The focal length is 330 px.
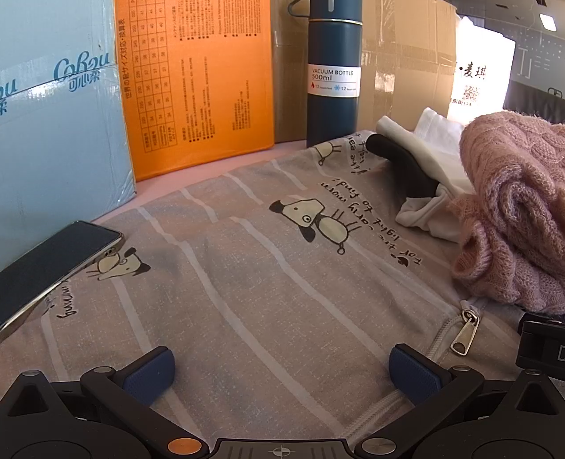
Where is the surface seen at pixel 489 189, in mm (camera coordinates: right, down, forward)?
(104, -23, 143)

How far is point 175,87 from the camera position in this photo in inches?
12.94

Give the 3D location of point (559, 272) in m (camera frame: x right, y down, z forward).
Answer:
(0.154, 0.018, 0.136)

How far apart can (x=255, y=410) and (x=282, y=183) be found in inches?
8.66

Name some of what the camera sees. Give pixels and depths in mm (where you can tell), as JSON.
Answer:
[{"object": "pink sweater", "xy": [548, 212], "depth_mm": 132}, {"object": "phone", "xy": [29, 282], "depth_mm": 177}, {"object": "grey bedsheet", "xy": [263, 282], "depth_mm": 177}, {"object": "white garment", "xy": [433, 150]}, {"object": "thermos", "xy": [332, 71], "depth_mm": 354}]

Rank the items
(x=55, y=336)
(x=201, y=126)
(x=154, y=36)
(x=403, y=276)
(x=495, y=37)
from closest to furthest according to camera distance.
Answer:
1. (x=55, y=336)
2. (x=403, y=276)
3. (x=154, y=36)
4. (x=201, y=126)
5. (x=495, y=37)

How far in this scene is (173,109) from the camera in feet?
1.111

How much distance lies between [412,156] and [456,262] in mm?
102

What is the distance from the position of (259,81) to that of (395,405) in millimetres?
372

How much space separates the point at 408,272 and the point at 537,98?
177.1 centimetres

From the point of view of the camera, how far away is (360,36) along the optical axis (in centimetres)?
34.5

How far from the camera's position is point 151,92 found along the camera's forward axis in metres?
0.316

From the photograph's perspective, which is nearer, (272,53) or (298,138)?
(272,53)

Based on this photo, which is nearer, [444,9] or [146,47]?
[146,47]

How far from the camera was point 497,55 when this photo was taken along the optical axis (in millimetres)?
569

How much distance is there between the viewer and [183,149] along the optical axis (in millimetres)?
364

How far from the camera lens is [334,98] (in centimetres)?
37.1

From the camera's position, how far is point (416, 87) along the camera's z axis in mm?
519
